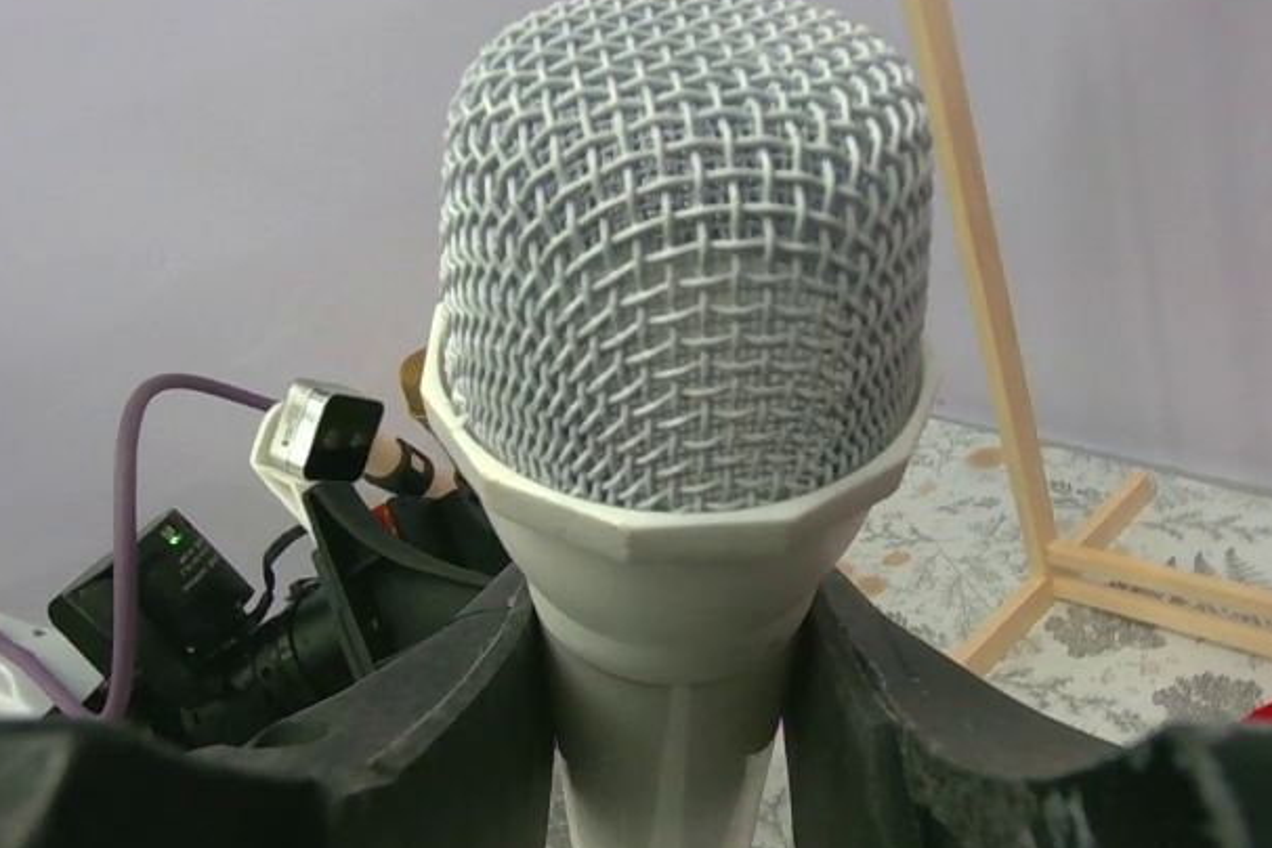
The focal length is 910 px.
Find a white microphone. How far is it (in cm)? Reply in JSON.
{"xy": [676, 387], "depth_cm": 7.5}
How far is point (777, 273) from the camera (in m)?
0.071
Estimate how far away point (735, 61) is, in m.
0.073
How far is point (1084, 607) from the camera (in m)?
0.621
